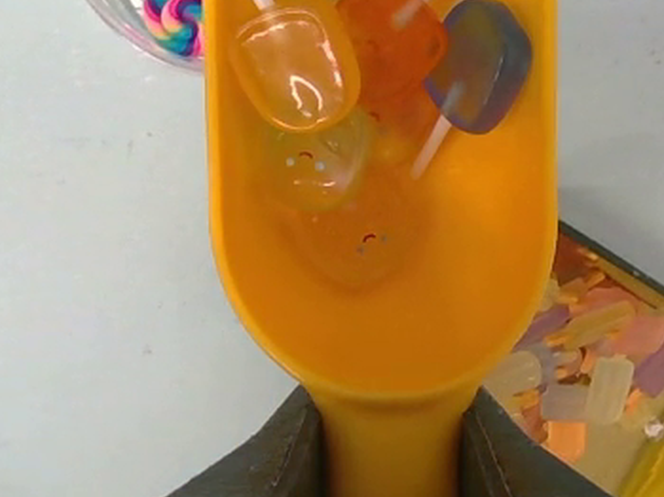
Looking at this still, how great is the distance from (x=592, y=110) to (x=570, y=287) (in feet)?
0.241

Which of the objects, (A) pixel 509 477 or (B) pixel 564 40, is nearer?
(A) pixel 509 477

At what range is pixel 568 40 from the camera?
26.7cm

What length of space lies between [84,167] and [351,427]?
0.179m

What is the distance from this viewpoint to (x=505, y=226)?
4.70 inches

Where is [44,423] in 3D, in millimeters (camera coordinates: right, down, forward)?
(-107, 66, 281)

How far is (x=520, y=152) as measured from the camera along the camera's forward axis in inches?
4.75

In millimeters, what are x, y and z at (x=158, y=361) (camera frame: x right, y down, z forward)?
(-65, 42, 280)

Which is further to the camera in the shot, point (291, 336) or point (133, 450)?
point (133, 450)

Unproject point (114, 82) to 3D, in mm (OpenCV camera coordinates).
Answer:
(-72, -55, 257)

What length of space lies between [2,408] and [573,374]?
0.698ft

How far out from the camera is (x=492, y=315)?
0.380 feet

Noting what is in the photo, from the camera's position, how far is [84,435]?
0.931 feet

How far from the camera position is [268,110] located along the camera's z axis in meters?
0.122

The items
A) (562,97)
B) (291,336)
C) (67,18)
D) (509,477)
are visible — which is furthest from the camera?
(562,97)

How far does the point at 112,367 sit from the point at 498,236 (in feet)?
0.649

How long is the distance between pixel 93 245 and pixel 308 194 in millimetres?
164

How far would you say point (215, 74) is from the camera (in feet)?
0.401

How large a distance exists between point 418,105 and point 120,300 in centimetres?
17.8

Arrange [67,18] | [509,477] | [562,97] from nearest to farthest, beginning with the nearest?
[509,477], [67,18], [562,97]

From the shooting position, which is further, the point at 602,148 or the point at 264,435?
the point at 602,148

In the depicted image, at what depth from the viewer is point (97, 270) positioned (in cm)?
27.0

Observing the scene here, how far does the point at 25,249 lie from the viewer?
266 mm
